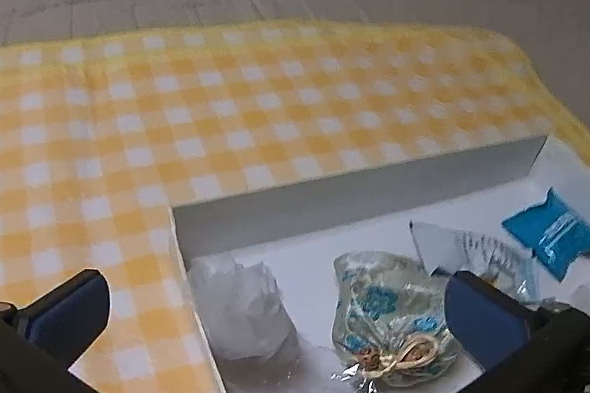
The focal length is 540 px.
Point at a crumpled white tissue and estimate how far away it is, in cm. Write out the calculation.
Pixel: (243, 306)
Opposite edges: (203, 328), (281, 298)
Span in the image = √((281 − 203)² + (328 − 298)²) = 84 px
Physical span ≈ 3.9 cm
Distance = focal length × physical span ÷ span in the image = 540 × 3.9 ÷ 84 = 25.1 cm
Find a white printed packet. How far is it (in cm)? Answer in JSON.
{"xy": [472, 249], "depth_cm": 33.5}
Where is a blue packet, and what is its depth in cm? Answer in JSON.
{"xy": [551, 235], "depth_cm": 36.4}
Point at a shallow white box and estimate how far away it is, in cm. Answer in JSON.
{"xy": [350, 195], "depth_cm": 35.1}
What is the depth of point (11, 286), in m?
0.29
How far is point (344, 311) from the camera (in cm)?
27.8
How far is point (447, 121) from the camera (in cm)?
48.2
